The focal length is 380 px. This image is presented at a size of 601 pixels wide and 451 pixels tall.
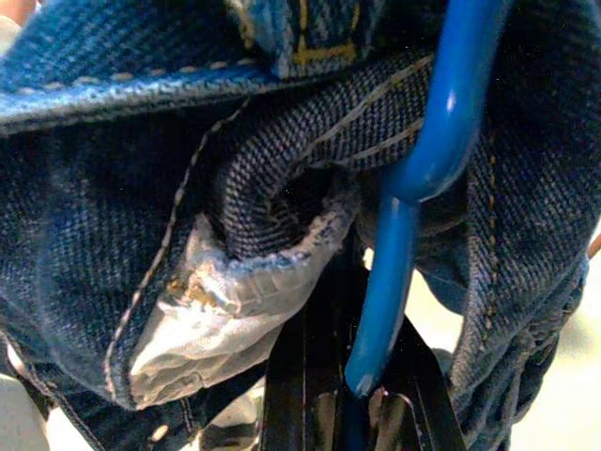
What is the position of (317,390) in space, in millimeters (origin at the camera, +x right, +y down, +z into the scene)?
(3, 29, 64)

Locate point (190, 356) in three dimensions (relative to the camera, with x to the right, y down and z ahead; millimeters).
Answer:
(-20, 25, 70)

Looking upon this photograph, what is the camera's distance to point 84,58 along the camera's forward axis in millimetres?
49

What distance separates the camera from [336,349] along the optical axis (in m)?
0.07

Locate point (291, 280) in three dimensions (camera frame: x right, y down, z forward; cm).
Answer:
(-0.1, 1.0, 6.2)

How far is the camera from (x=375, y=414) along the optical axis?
64 mm

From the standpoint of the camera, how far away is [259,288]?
0.06 m

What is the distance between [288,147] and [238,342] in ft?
0.11

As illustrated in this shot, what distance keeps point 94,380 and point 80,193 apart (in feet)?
0.11

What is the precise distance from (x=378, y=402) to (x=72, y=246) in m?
0.06

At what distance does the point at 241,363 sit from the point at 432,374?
3.7 cm

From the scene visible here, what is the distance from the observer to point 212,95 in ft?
0.17

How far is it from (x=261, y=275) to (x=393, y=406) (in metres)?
0.03

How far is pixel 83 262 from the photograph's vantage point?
5.7 cm

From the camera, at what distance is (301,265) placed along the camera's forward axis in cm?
6.2

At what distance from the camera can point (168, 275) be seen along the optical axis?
2.37 inches

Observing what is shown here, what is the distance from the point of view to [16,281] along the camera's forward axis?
0.06 metres

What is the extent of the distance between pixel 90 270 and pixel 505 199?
0.217 ft
